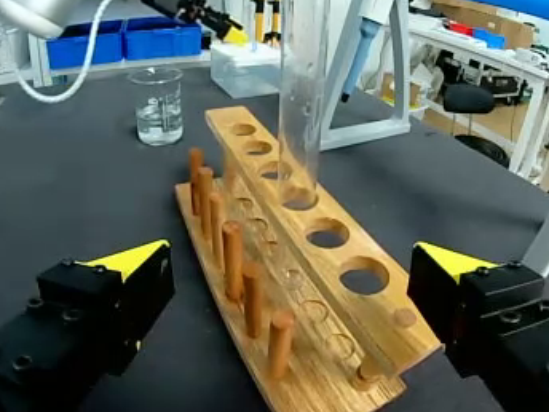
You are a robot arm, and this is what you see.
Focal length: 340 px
- camera range to the surface at column 423, row 334: 114 millimeters
- the surface at column 339, row 59 camera depth: 346 millimeters
- further back: the surface at column 262, row 251 or the surface at column 88, row 162: the surface at column 88, row 162
- far object the surface at column 232, row 216 vs the surface at column 348, row 67: the surface at column 348, row 67
- distance from camera to the surface at column 371, row 31: 284 millimeters
- the surface at column 339, row 59 distance from the surface at column 423, row 334: 316 millimeters
